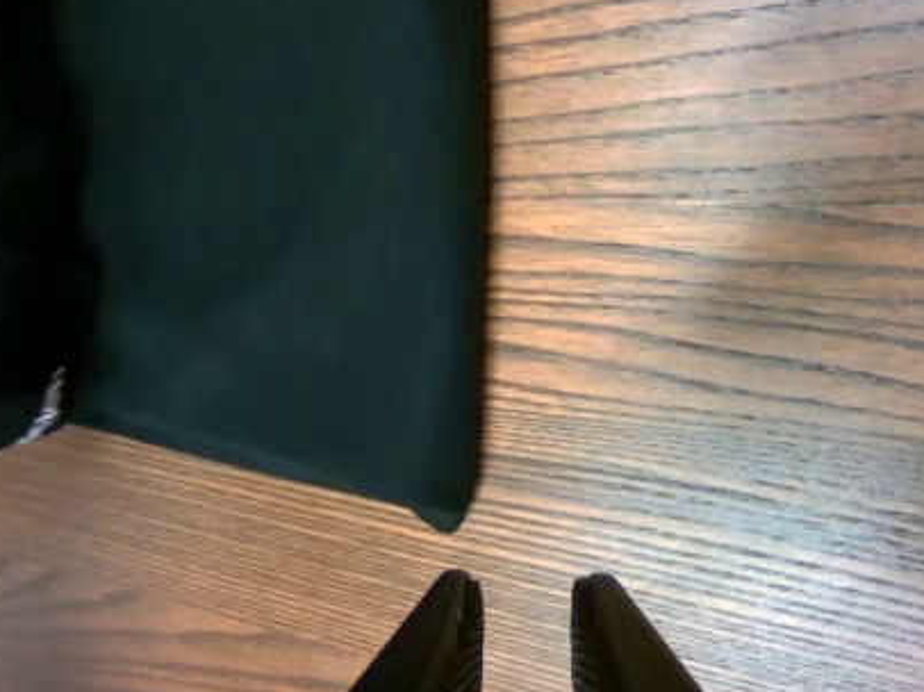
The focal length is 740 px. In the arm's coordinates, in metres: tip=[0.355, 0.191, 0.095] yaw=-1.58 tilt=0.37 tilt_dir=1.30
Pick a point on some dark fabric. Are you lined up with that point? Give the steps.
Dark fabric: pixel (281, 55)
Going straight down, the gripper lands at: (669, 354)
Offset right in the image ≈ -0.109 m
Offset up in the image ≈ 0.072 m
Image right, in the arm's axes = (cos(yaw), sin(yaw)) = (cos(-1.58), sin(-1.58)) = (-0.009, -1.000)
Image up, in the arm's axes = (-sin(yaw), cos(yaw)) = (1.000, -0.009)
Move = offset right * image right + offset up * image up = -0.109 * (-0.009, -1.000) + 0.072 * (1.000, -0.009) = (0.073, 0.108) m
Goal = tip + move = (0.355, 0.191) + (0.073, 0.108) = (0.428, 0.299) m
Length of the move = sqrt(0.073^2 + 0.108^2) = 0.130 m
Lined up (within 0.02 m)? 0.130 >= 0.02, so no
